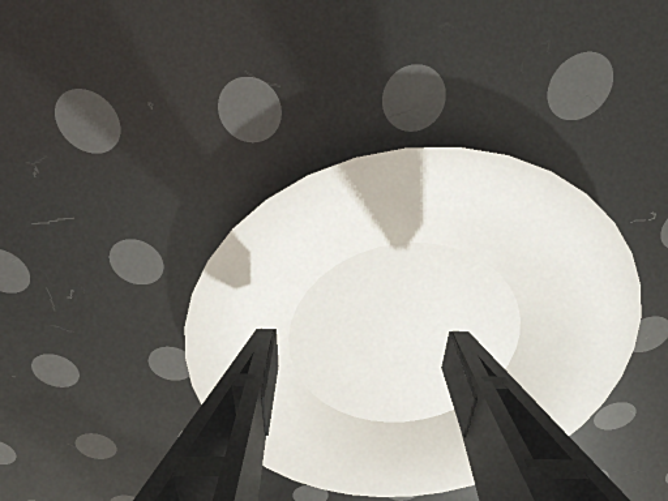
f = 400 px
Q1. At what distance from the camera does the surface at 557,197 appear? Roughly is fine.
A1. ~4 inches

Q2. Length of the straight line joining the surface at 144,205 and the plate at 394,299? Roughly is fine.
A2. ~3 inches

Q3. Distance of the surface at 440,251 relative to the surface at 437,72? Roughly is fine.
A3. ~2 inches

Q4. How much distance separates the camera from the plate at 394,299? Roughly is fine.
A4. ~5 inches

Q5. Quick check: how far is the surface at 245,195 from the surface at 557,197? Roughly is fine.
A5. ~3 inches

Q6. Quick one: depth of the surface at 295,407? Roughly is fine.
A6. ~6 inches

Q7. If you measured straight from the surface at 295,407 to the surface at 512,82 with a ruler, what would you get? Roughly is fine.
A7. ~5 inches

